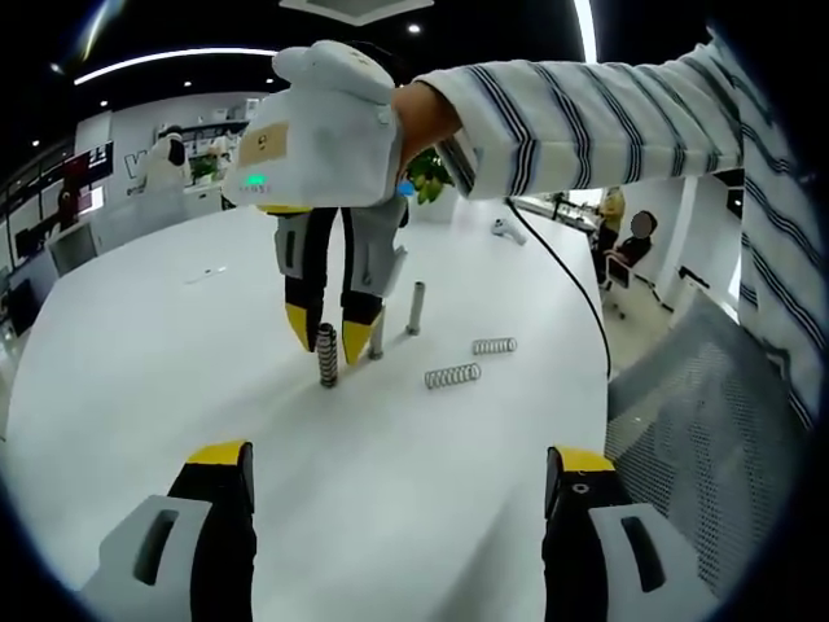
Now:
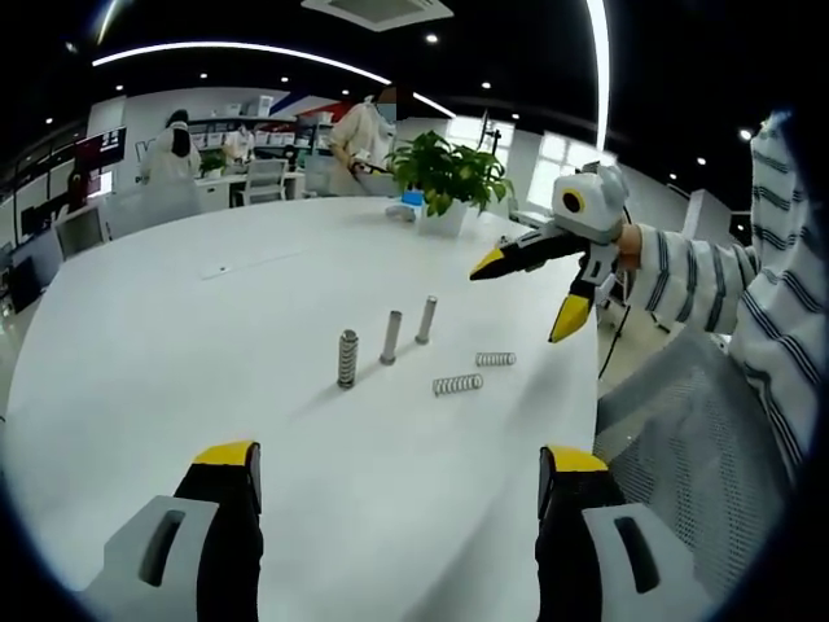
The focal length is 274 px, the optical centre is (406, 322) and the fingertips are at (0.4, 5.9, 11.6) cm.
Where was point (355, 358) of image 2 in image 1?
[335, 353]
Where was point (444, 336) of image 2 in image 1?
[437, 324]
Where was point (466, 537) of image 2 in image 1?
[481, 536]
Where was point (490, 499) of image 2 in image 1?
[502, 498]
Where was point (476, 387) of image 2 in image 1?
[473, 378]
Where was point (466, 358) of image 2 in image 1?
[462, 347]
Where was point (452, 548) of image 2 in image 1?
[467, 548]
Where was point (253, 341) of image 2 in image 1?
[236, 342]
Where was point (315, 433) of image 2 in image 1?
[299, 435]
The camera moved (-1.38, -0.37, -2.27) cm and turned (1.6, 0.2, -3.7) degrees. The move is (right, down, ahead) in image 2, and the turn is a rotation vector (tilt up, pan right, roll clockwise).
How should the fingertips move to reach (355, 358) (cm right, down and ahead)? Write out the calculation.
In image 1: (335, 353)
Lens distortion: small
With the camera's turn undone = (335, 353) rotated by (-1.6, -0.2, 3.7) degrees = (332, 356)
Shift in x = 332 - 355 = -23 px
Pixels from centre = 332 - 406 = -74 px
Depth = (focal length · move right - pixels from centre · move ahead) / shift = (274 · (-1.38) - (-74) · (-2.27)) / (-23) = (-378.12 - 167.98) / (-23) = -546.1 / (-23) = 23.7 cm
Right of the camera = (x - centre x) · depth / focal length = (355 - 406) · 23.7 / 274 = -4.4 cm
Down from the camera = (y - centre y) · depth / focal length = (358 - 322) · 23.7 / 274 = 3.1 cm
From the fingertips = (right, down, depth) - fingertips = (-4.4, 3.1, 23.7) - (0.4, 5.9, 11.6) = (-4.8, -2.8, 12.1) cm
Between the fingers? no
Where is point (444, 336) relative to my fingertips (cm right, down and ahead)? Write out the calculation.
In image 1: (437, 324)
Lens distortion: small
With the camera's turn undone = (437, 324) rotated by (-1.6, -0.2, 3.7) degrees = (436, 334)
Shift in x = 436 - 444 = -8 px, too small to triangulate
Depth by eye ≈ 34.9 cm
Right of the camera = (x - centre x) · depth / focal length = (444 - 406) · 34.9 / 274 = 4.8 cm
Down from the camera = (y - centre y) · depth / focal length = (336 - 322) · 34.9 / 274 = 1.8 cm
From the fingertips = (right, down, depth) - fingertips = (4.8, 1.8, 34.9) - (0.4, 5.9, 11.6) = (4.4, -4.1, 23.3) cm
Between the fingers? no
